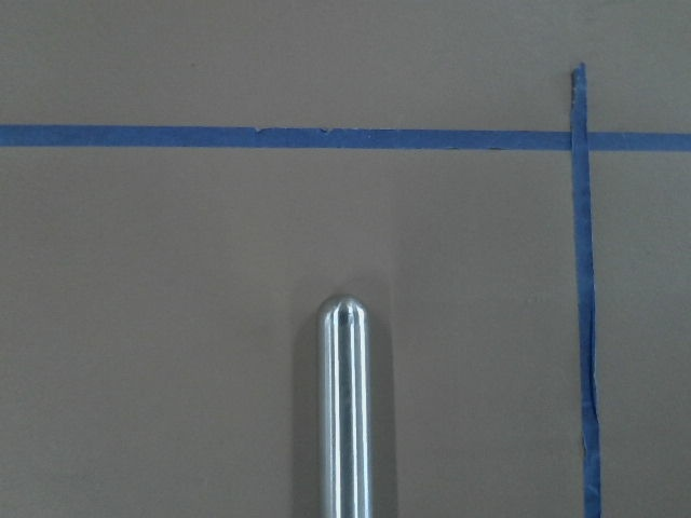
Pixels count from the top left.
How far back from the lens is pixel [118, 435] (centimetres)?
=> It's roughly 22.9 centimetres from the lens.
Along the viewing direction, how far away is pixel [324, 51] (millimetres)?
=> Its depth is about 245 millimetres.
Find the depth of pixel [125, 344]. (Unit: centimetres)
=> I'd say 23.0 centimetres.
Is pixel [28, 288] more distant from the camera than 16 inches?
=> no
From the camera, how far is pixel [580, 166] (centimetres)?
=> The depth is 26.3 centimetres.
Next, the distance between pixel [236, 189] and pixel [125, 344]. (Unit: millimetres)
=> Approximately 88 millimetres.
